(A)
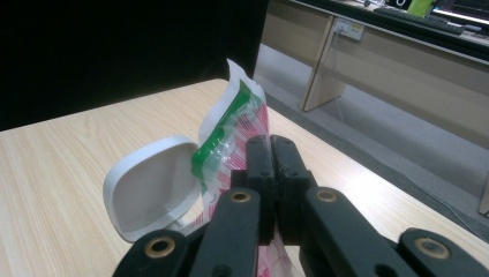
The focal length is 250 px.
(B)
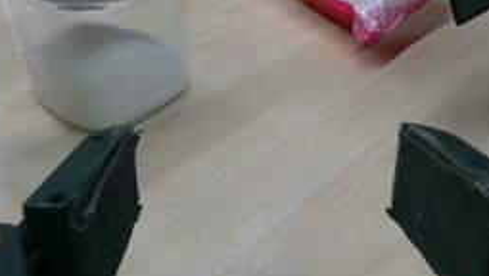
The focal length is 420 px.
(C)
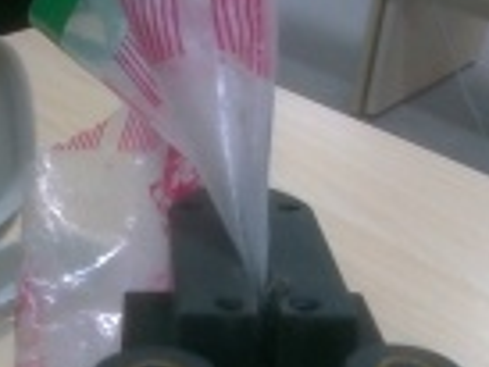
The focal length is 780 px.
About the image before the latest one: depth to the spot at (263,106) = 0.227m
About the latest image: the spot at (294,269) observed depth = 0.092m
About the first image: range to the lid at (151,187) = 0.178m
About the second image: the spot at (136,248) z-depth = 0.157m
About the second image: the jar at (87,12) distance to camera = 0.155m
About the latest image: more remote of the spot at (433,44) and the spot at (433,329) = the spot at (433,44)
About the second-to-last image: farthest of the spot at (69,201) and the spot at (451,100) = the spot at (451,100)
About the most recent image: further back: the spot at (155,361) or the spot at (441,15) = the spot at (441,15)
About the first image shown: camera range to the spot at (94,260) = 0.272m
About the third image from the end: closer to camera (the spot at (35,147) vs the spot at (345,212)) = the spot at (345,212)
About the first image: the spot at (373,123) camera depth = 1.971m
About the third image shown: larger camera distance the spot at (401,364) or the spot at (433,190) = the spot at (433,190)
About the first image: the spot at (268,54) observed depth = 2.763m
